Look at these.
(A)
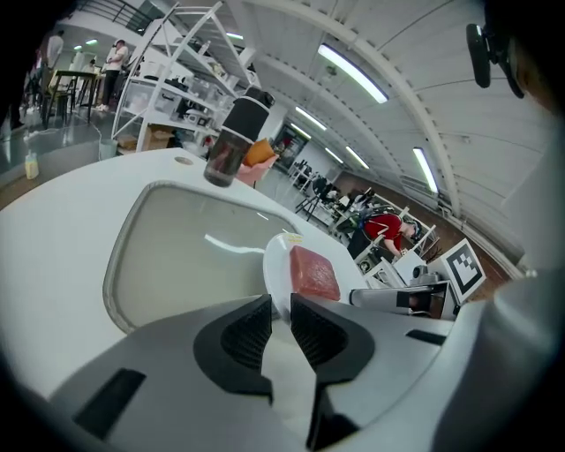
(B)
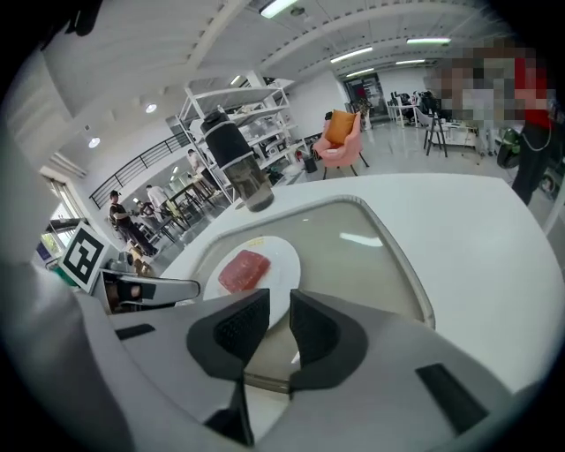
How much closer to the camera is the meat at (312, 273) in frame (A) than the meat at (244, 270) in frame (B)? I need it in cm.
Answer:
3.0 cm
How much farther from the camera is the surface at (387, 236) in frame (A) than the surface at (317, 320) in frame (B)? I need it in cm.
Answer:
128.3 cm
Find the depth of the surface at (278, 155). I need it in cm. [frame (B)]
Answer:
229.9 cm
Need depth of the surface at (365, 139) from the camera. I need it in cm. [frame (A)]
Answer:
319.5 cm
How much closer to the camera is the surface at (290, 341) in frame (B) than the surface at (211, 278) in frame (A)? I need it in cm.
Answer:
4.4 cm
